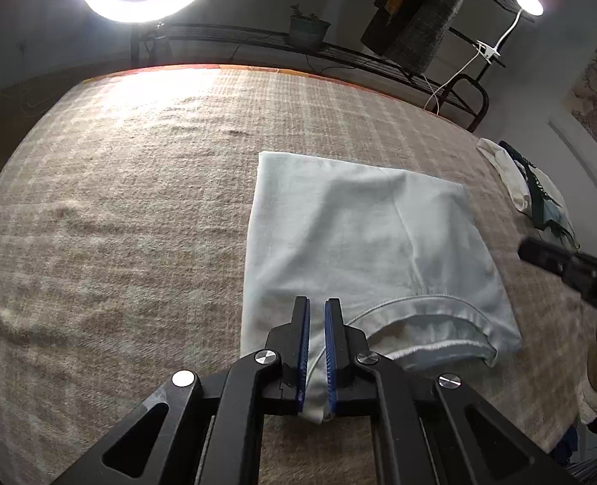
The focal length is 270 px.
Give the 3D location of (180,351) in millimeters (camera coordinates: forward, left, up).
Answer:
(139, 72, -65)

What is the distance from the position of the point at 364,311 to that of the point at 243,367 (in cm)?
11.8

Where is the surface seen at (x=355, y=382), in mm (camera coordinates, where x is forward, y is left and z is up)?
(71, -17, -43)

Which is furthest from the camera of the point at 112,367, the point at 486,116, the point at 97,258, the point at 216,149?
the point at 486,116

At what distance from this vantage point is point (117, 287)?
0.148 metres

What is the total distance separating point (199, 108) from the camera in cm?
27.8

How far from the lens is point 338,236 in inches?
8.01

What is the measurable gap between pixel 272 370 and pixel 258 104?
0.317 metres

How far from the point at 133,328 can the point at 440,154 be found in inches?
17.00

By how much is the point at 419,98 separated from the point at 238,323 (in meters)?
1.561

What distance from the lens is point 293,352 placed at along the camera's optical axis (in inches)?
3.25

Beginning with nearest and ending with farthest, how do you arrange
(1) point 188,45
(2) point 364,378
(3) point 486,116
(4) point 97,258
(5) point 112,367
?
1. (2) point 364,378
2. (5) point 112,367
3. (4) point 97,258
4. (1) point 188,45
5. (3) point 486,116

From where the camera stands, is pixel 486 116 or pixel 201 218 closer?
pixel 201 218

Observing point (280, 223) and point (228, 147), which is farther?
point (228, 147)

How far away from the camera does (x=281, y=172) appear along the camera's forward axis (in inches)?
9.06

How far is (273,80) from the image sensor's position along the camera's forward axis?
0.356 meters

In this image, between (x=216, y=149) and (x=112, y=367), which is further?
(x=216, y=149)

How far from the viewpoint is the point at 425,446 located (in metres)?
0.041

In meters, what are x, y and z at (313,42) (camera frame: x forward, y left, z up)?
(0.732, -0.039, 0.698)

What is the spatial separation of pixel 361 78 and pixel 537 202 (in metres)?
1.167

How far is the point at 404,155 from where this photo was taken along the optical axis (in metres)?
0.314

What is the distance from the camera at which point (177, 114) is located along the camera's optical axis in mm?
264

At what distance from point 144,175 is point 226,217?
9.1cm
